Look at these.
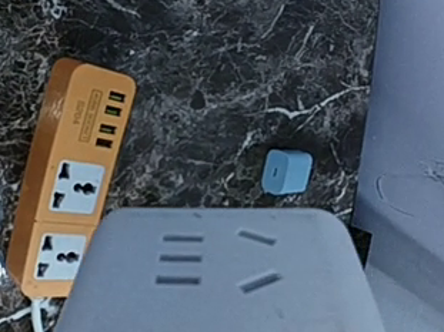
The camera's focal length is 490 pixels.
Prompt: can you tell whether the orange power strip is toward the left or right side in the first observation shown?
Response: left

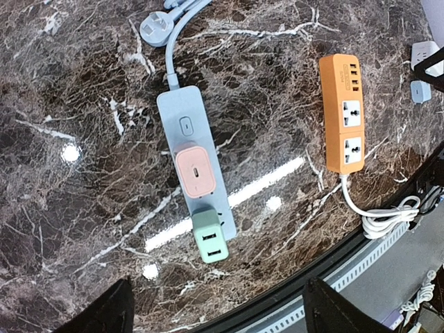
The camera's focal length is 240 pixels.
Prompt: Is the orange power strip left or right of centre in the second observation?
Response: right

